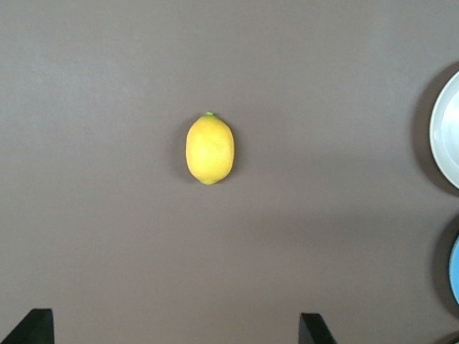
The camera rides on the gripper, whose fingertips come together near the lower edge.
- the yellow lemon at (209, 148) left or right of hand: right
- fingertip approach distance the yellow lemon at (209, 148) (inches): 14.1
